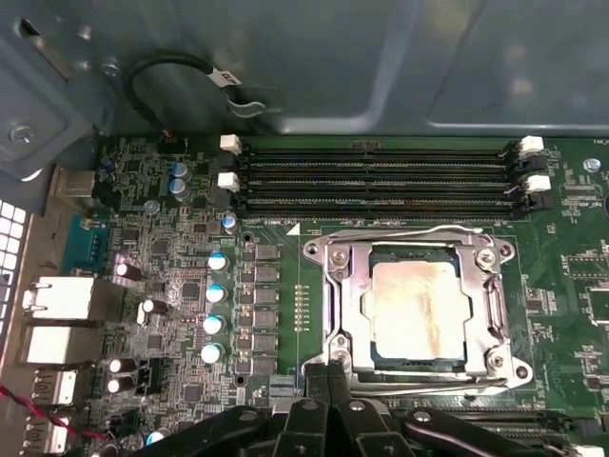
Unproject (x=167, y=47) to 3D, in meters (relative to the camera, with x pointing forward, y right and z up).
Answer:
(0.146, -0.052, 0.072)

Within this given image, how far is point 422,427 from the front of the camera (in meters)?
0.103

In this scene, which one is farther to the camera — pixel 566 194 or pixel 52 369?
pixel 566 194

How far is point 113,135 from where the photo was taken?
203mm

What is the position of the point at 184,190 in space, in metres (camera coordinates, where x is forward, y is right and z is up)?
(0.186, -0.058, 0.020)

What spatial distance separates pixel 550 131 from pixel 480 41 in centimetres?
8.9

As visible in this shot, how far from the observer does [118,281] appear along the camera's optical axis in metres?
0.180

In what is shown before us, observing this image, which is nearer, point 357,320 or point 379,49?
point 379,49

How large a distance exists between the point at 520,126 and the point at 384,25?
10.3 cm

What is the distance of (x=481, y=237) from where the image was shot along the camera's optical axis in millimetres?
182

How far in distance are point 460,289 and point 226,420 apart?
0.119 m

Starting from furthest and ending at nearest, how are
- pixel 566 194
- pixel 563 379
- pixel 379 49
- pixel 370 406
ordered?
pixel 566 194, pixel 563 379, pixel 379 49, pixel 370 406

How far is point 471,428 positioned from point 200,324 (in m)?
0.119

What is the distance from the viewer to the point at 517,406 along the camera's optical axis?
0.164 meters

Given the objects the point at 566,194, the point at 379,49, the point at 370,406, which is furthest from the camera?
the point at 566,194

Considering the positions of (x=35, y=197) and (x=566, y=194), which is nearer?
(x=35, y=197)

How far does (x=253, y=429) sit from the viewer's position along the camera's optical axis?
0.336ft

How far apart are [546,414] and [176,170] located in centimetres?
20.3

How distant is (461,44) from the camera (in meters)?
0.141

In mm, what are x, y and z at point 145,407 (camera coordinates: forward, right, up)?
(166, -70, -77)

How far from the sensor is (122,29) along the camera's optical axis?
136 mm

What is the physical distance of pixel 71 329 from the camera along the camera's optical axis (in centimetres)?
14.9

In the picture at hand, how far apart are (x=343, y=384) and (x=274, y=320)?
1.80 inches
